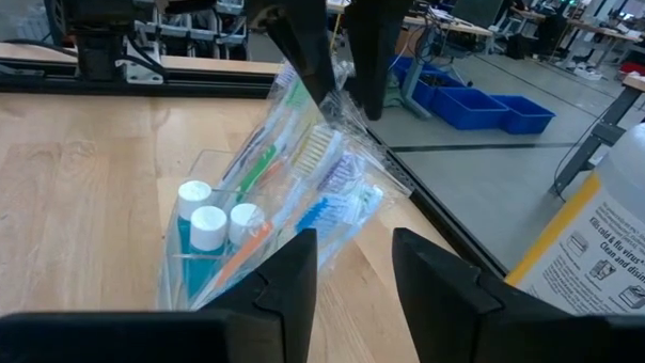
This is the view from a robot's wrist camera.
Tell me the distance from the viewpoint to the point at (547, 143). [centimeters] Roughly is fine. Looks like 311 cm.
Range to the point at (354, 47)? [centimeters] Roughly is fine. It's roughly 21 cm from the lens.
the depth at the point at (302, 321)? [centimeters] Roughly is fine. 8 cm from the camera.
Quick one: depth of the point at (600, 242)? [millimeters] Depth: 168 mm.
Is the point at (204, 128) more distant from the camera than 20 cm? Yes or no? yes
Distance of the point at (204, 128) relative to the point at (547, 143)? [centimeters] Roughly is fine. Somewhere around 344 cm.
